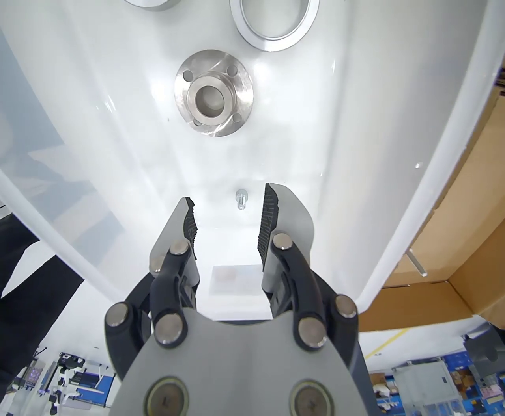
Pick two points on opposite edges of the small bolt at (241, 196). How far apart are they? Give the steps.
Actual size ≈ 2.1 cm
Opposite edges: (241, 189), (241, 210)
Size in the image = 210 - 189 = 21 px
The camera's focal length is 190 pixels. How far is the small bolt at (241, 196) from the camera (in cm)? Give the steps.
Distance = focal length * actual size / size in the image = 190 * 2.1 / 21 = 19.0 cm
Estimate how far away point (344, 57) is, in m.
0.122
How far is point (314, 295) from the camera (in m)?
0.067
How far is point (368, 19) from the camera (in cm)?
10.8
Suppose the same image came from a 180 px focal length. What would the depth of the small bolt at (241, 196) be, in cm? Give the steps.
Distance = focal length * actual size / size in the image = 180 * 2.1 / 21 = 18.0 cm
